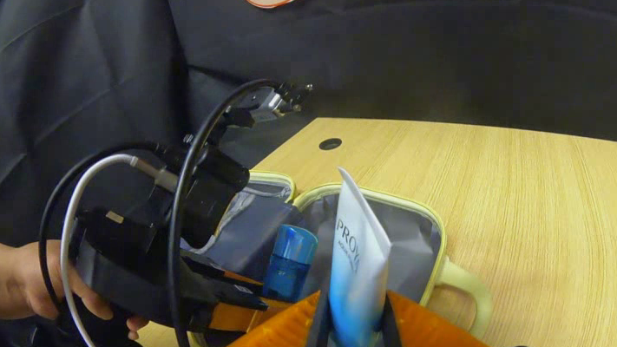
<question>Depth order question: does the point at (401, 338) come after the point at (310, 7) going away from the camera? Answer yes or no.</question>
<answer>no</answer>
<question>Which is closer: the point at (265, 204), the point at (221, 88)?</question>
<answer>point at (265, 204)</answer>
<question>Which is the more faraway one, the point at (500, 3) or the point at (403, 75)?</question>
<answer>point at (403, 75)</answer>
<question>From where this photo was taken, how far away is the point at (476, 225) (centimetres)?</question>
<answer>32.0</answer>
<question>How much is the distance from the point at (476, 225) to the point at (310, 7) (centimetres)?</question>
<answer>54.3</answer>
